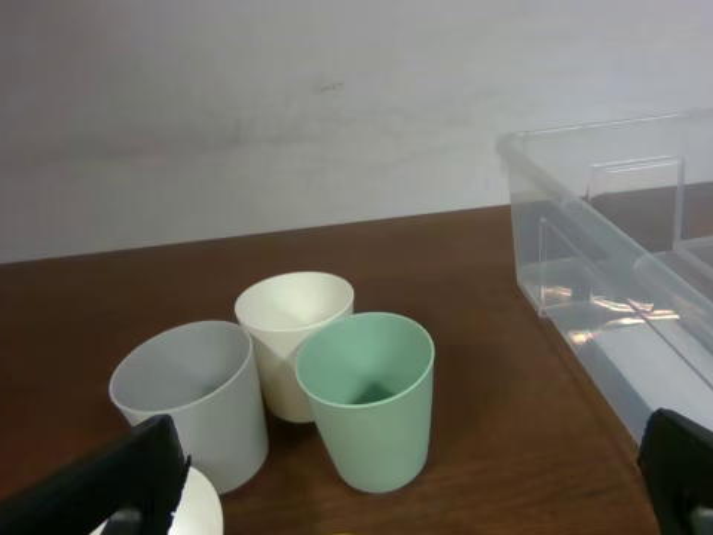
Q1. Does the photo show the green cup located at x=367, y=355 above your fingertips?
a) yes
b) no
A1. a

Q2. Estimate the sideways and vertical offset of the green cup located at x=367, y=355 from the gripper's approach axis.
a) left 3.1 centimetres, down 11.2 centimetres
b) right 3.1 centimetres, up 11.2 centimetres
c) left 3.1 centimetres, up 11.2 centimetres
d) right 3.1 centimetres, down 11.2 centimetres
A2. a

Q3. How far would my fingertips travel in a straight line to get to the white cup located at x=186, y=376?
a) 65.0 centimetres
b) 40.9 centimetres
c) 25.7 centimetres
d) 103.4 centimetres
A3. c

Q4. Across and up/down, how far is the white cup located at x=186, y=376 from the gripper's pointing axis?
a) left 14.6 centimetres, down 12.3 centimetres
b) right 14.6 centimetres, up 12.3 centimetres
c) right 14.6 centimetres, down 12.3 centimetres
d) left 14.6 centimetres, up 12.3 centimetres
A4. a

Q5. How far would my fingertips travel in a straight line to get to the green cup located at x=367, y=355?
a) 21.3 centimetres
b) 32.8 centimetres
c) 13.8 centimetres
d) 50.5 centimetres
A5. a

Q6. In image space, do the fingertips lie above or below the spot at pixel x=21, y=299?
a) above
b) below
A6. b

